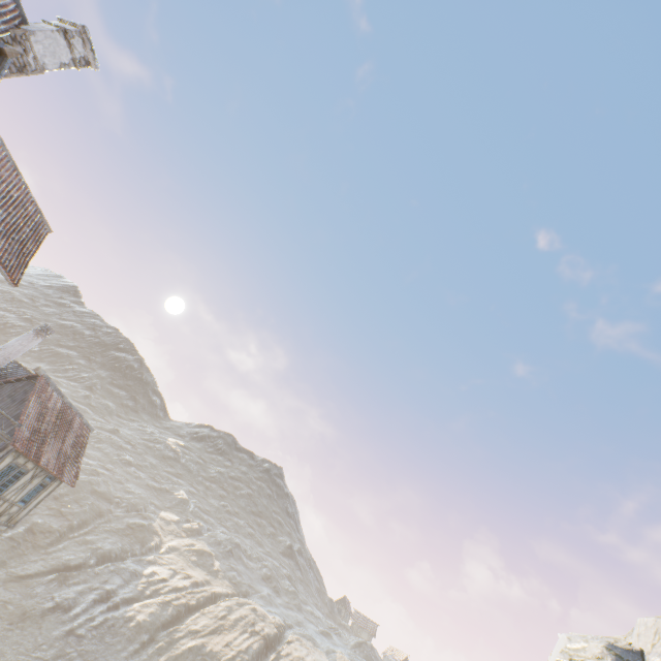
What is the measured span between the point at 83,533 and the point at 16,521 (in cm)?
2937

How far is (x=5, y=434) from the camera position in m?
15.6

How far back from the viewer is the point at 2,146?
12.8 meters

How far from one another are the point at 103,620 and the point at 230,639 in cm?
1403

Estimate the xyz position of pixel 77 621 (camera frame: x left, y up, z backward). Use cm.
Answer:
(2315, -2665, -3030)

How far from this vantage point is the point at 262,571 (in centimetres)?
6500

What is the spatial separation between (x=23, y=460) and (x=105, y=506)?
4136 centimetres

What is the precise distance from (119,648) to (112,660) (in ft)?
4.21

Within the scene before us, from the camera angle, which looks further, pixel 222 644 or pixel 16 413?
pixel 222 644

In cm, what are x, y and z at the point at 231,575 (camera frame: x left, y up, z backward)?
(1611, -4005, -5397)

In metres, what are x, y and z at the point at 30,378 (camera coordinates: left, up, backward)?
(15.82, -2.53, -17.42)

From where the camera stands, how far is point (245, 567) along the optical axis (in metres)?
61.1

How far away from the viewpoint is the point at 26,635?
26.8 m

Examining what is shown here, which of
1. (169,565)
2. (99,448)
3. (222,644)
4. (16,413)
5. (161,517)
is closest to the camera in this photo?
(16,413)

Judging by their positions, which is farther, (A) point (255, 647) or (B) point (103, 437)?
(B) point (103, 437)

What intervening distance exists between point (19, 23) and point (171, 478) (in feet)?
272

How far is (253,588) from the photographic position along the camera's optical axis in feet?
183

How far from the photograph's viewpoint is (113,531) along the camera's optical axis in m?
44.4

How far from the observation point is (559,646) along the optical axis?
722 inches

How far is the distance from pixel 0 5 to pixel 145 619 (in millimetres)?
47568

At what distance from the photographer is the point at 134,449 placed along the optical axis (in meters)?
76.1

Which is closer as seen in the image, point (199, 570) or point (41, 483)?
point (41, 483)

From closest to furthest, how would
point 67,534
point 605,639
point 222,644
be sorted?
point 605,639 < point 222,644 < point 67,534
